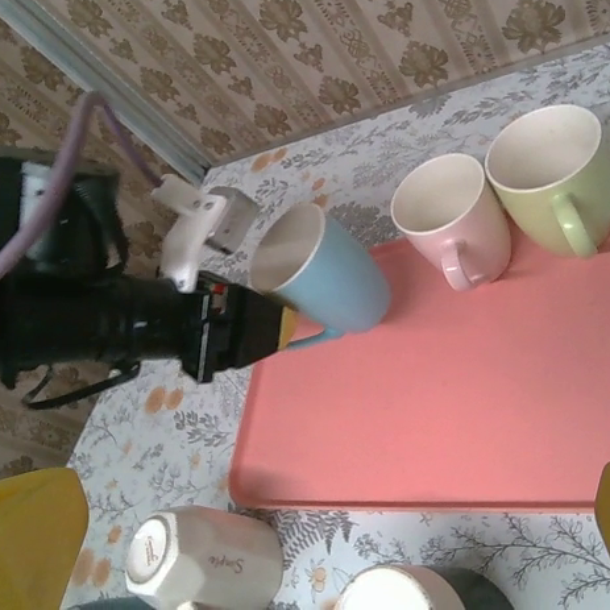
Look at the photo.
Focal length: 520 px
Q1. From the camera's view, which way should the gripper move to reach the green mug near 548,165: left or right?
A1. right

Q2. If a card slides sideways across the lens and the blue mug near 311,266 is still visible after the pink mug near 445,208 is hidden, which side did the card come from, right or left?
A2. right

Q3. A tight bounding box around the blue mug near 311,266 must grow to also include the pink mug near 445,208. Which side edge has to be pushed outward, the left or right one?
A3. right

